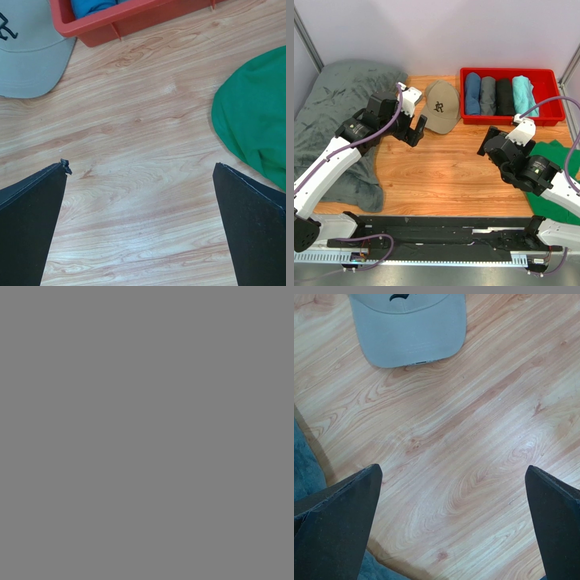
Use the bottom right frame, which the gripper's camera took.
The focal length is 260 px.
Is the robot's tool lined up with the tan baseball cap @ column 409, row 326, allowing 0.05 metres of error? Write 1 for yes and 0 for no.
0

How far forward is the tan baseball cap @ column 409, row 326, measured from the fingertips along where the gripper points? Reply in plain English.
In the pointing direction, the distance still to close between the jaws and the tan baseball cap @ column 409, row 326 is 10.8 inches.

